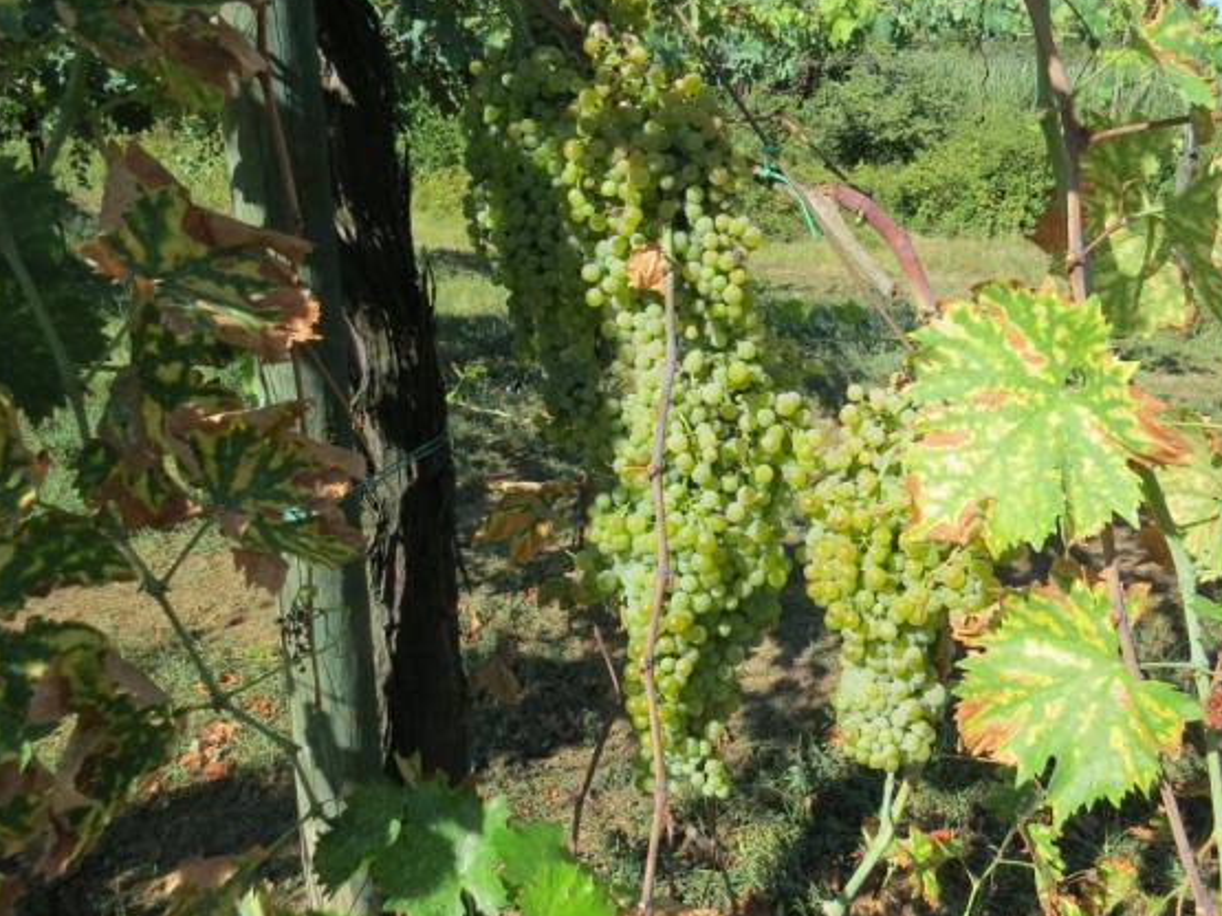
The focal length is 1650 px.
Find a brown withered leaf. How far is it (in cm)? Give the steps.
Location: (201, 260)
Endpoints: (104, 192), (315, 337)
Apparent size = sqrt((315 - 104)^2 + (337 - 192)^2) = 256 px
Real size ≈ 11.1 cm
Depth = focal length * real size / apparent size = 1650 * 11.1 / 256 = 71.5 cm
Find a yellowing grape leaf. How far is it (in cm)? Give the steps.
Location: (1027, 421)
Endpoints: (961, 302), (1088, 533)
Apparent size = sqrt((1088 - 961)^2 + (533 - 302)^2) = 264 px
Real size ≈ 12.3 cm
Depth = focal length * real size / apparent size = 1650 * 12.3 / 264 = 76.9 cm
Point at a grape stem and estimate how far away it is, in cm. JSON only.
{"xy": [659, 573], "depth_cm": 86.1}
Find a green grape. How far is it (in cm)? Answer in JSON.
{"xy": [606, 353], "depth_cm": 103.9}
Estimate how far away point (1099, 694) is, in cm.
79.8
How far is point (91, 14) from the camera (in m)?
0.700
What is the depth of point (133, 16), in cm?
70.8
